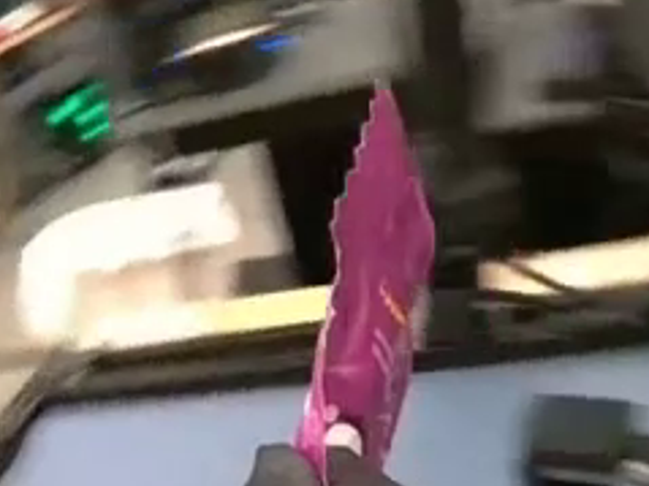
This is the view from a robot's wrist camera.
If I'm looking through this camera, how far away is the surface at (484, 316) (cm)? 69.8
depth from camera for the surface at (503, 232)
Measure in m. 0.643
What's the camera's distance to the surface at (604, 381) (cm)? 62.9
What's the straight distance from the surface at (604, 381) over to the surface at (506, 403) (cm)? 6.8
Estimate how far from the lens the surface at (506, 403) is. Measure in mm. 629
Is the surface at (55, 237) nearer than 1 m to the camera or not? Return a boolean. False
